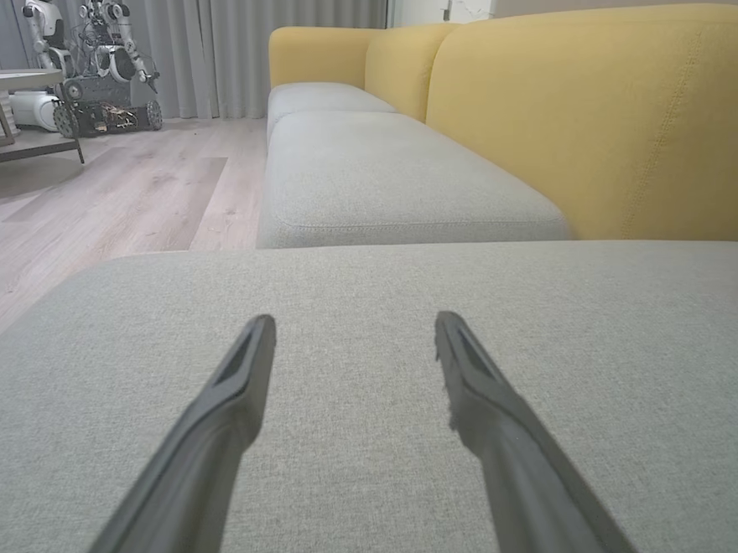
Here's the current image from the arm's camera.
1. I'd like to know which is nearer the camera: point (525, 1) or the curtain @ (252, 30).
Point (525, 1)
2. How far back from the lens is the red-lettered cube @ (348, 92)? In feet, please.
There isn't a red-lettered cube in this view.
3. Find the distance between point (330, 18) and point (230, 84). In feet, please.
Approximately 3.2 feet
